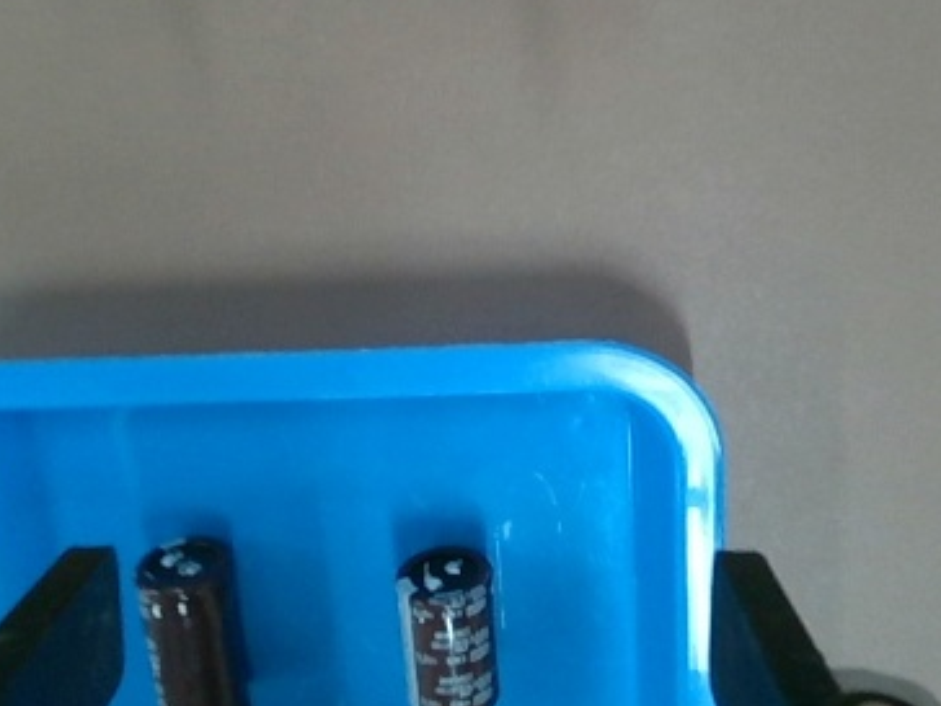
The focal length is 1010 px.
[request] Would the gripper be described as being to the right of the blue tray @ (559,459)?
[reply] no
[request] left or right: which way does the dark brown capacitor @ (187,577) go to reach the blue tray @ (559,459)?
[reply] right
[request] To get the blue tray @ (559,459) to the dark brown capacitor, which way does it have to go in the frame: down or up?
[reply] down
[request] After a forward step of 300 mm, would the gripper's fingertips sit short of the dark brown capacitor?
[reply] no
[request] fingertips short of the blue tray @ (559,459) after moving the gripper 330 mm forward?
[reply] no
